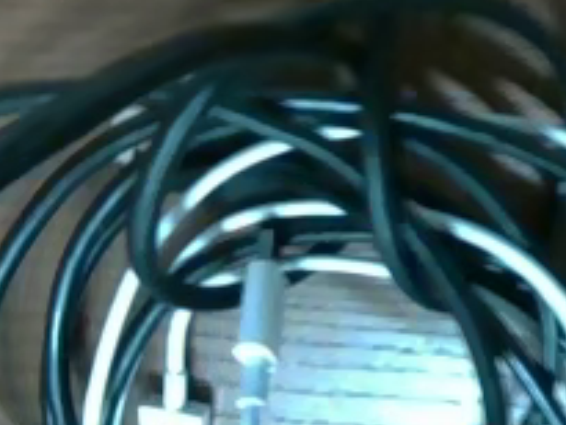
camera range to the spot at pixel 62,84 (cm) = 18.3
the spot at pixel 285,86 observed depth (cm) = 16.5
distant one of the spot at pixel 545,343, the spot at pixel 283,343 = spot at pixel 283,343
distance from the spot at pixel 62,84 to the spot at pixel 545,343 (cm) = 10.2
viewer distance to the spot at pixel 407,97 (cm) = 16.7
